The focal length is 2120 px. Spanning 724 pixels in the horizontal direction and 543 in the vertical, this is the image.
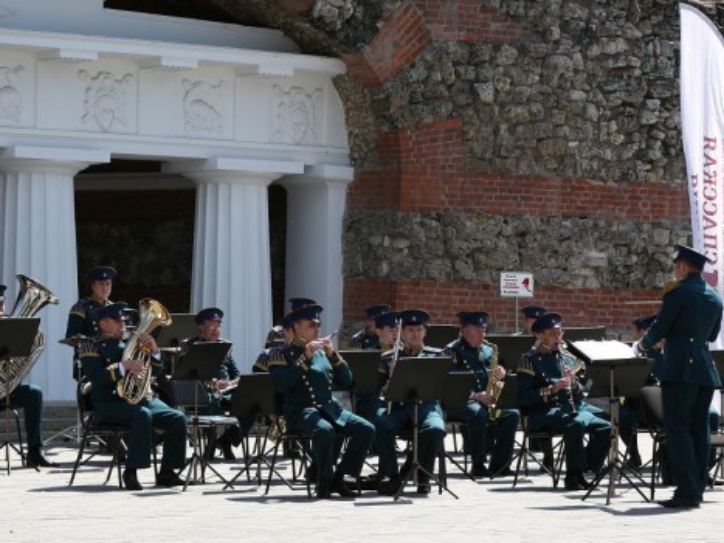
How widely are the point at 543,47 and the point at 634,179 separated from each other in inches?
81.9

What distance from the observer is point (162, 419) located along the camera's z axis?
1794 cm

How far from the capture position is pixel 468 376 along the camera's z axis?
18597 millimetres

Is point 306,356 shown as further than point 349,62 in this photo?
No

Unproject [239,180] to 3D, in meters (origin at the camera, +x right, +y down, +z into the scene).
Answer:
(-1.48, -1.10, 25.54)

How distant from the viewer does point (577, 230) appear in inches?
1042

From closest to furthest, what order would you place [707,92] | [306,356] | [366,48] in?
[306,356]
[707,92]
[366,48]

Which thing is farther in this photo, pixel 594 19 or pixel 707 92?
pixel 594 19

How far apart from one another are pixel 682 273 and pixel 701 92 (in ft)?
16.5

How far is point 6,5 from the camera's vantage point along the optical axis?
24.1 m

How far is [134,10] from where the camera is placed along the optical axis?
28405 mm

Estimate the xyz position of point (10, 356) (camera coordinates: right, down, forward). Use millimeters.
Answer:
(-3193, 767, 19151)

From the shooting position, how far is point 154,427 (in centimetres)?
1805

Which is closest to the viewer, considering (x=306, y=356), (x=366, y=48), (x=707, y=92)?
(x=306, y=356)

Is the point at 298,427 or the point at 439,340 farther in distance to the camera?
the point at 439,340

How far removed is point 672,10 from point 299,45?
4.77 metres

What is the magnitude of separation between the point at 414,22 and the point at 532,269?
3.37 meters

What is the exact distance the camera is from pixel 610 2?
2665 cm

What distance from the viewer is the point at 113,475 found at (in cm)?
1921

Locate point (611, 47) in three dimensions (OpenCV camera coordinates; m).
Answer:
(3.13, -2.81, 26.60)

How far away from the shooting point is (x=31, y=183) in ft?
78.9

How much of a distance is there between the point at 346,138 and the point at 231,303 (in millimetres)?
2647

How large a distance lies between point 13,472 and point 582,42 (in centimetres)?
1037
